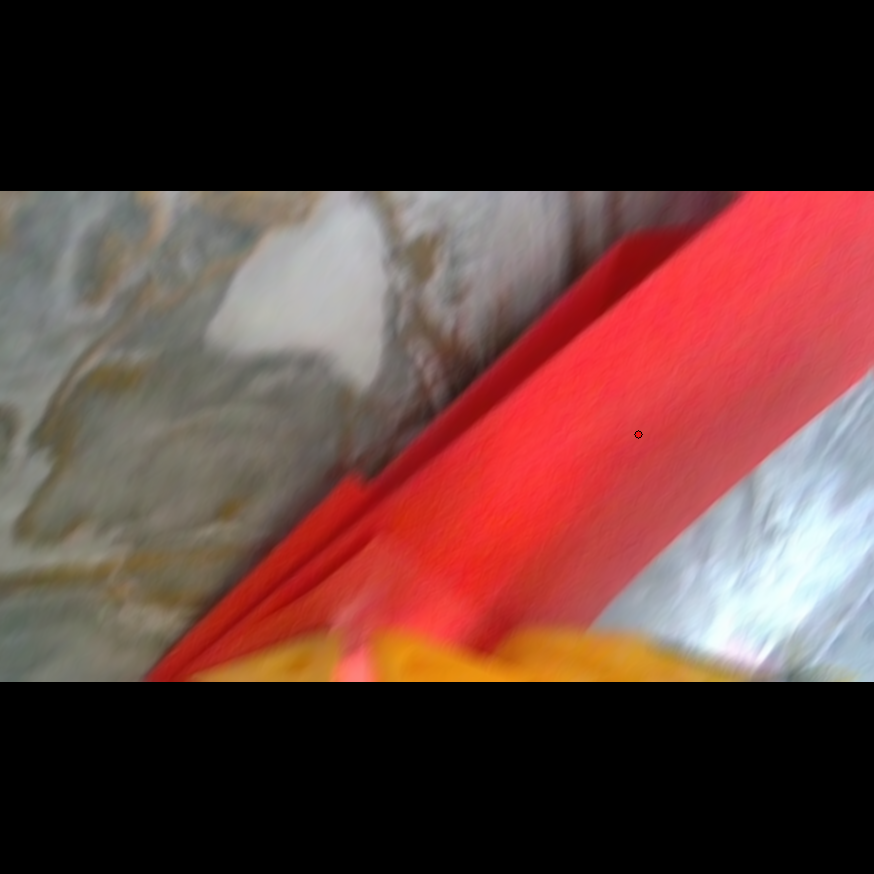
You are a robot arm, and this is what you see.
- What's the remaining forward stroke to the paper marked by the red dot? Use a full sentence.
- In the gripper's forward direction, the gap from the tips to the paper marked by the red dot measures 1.1 cm.
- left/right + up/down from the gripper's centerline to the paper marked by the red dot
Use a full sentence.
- Aligning the claw with the paper marked by the red dot in the gripper frame takes 3.8 cm right and 3.1 cm up.
